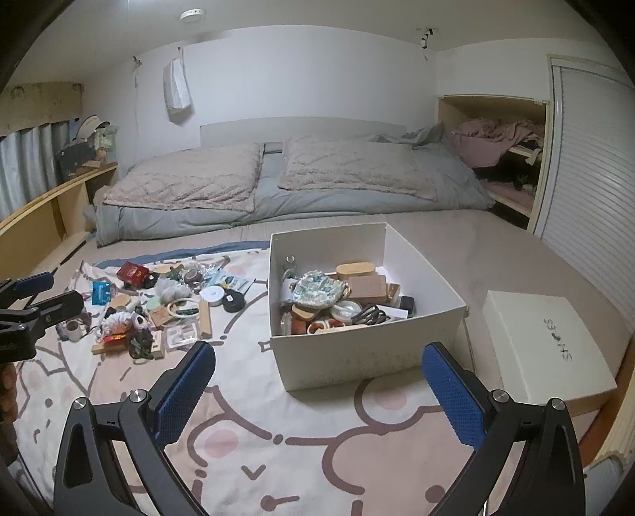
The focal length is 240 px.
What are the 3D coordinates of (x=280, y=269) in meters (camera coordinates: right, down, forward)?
(-0.080, -0.007, 0.516)

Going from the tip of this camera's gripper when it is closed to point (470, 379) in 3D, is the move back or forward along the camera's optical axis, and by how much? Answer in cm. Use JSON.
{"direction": "back", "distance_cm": 5.6}

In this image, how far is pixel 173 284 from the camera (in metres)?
0.442

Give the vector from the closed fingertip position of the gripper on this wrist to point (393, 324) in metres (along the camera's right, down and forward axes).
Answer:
(0.082, 0.021, 0.131)

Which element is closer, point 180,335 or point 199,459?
point 199,459

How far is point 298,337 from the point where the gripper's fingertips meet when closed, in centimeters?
12.8

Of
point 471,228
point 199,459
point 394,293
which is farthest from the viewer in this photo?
point 471,228

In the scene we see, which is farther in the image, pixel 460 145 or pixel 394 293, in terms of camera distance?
pixel 460 145

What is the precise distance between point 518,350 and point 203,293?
1.951 ft

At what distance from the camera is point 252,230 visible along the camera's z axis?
813mm

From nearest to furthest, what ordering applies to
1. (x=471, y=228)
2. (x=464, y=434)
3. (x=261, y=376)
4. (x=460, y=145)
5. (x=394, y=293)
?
(x=464, y=434)
(x=261, y=376)
(x=394, y=293)
(x=471, y=228)
(x=460, y=145)

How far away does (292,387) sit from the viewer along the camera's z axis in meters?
0.301

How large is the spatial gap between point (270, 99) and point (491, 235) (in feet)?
3.773

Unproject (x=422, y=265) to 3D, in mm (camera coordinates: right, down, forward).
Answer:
(173, -12, 385)

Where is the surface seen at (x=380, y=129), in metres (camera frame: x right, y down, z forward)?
(0.331, -0.769, 1.128)

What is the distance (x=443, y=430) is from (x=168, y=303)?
1.710 ft

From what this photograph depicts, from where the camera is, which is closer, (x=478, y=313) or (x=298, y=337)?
(x=298, y=337)

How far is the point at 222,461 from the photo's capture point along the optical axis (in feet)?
0.683

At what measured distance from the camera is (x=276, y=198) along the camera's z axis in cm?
86.0

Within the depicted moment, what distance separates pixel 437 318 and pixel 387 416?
0.137 meters

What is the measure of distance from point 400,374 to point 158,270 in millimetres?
592

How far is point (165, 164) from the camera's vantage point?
2.734ft

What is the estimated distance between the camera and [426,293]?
376mm

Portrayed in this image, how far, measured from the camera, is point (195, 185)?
0.802 m

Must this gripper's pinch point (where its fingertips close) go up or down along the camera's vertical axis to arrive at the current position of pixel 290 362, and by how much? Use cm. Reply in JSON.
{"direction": "down", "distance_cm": 6.8}

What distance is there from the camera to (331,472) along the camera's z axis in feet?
0.664

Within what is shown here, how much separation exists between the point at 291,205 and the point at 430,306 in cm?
65.0
